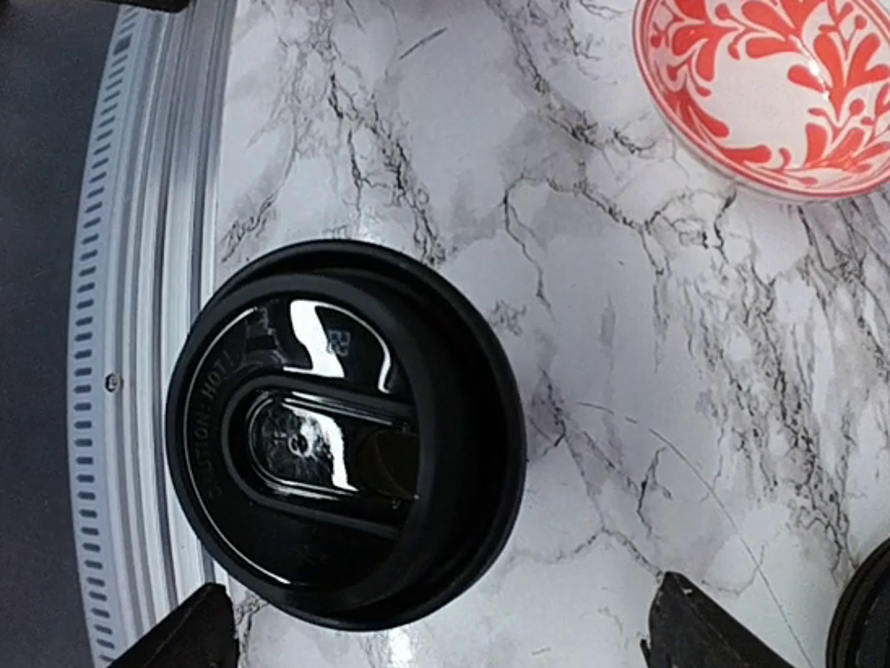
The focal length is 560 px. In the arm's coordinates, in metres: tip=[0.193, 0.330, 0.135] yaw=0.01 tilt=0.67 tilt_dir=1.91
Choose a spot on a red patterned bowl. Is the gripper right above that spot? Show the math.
Red patterned bowl: at (773, 65)
Going straight down, the gripper lands at: (457, 601)
Error right in the image ≈ 0.124 m
Error up in the image ≈ 0.182 m
Image right, in the arm's axes = (cos(yaw), sin(yaw)) = (cos(0.01), sin(0.01)) = (1.000, 0.010)
Image up, in the arm's axes = (-sin(yaw), cos(yaw)) = (-0.010, 1.000)
Move = error right · image right + error up · image up = 0.124 · (1.000, 0.010) + 0.182 · (-0.010, 1.000) = (0.122, 0.183) m
New position = tip + move = (0.193, 0.330) + (0.122, 0.183) = (0.315, 0.513) m
Distance to move = √(0.122² + 0.183²) = 0.220 m
Lined up (within 0.02 m)? 0.220 ≥ 0.02, so no
